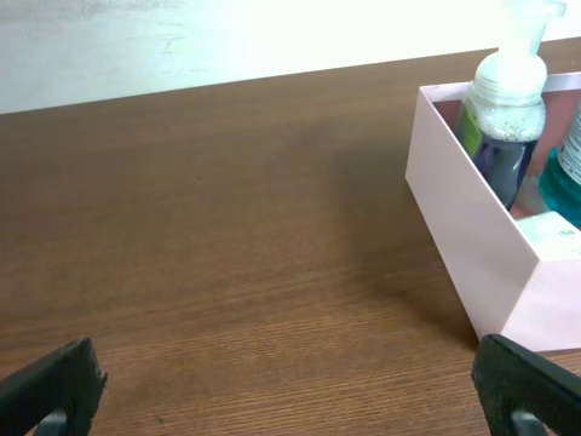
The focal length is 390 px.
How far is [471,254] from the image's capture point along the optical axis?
0.825 ft

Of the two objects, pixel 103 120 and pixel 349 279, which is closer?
pixel 349 279

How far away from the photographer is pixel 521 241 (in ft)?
0.63

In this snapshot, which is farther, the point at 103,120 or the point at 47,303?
the point at 103,120

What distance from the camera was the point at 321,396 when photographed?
0.23 metres

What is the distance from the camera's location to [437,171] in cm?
29.9

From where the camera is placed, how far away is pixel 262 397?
23.6cm

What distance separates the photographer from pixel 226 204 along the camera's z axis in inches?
14.74

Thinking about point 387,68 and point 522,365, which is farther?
point 387,68

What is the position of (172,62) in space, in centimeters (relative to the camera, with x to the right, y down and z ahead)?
(-17.0, -22.4, 56.5)

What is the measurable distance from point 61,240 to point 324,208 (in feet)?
0.79

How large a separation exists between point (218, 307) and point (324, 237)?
104 millimetres

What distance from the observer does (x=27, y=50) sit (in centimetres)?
52.6

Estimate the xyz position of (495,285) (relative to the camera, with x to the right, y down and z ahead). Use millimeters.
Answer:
(118, 39, 224)

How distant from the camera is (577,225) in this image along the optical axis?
0.31 metres

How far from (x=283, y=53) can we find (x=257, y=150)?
0.720 ft

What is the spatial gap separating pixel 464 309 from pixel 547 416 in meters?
0.22
